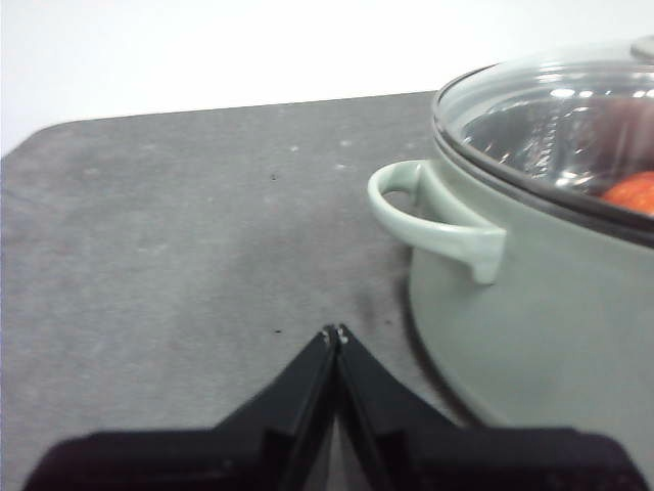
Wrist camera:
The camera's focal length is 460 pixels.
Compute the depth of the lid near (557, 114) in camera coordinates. I'd say 29.6 centimeters.
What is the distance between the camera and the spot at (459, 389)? About 22.9 centimeters.
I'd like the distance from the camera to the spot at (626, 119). The depth is 29.5 centimeters.
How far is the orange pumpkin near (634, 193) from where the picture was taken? Maybe 22.8 centimeters.
